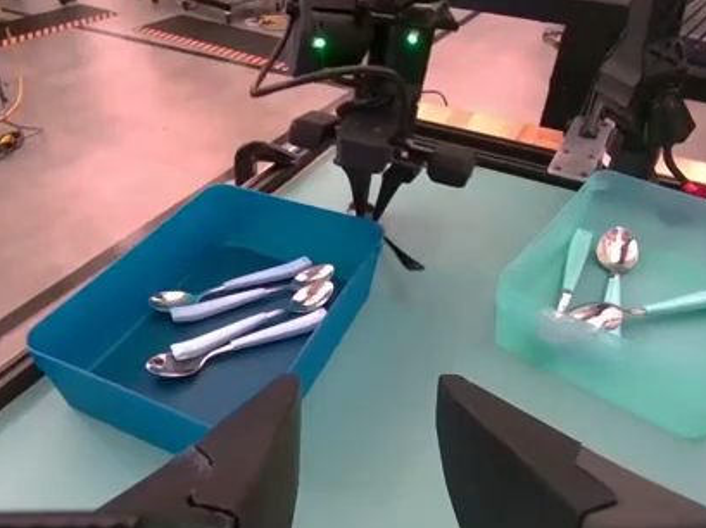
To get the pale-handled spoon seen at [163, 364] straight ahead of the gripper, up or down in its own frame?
down
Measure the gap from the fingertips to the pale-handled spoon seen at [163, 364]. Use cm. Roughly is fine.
about 37 cm
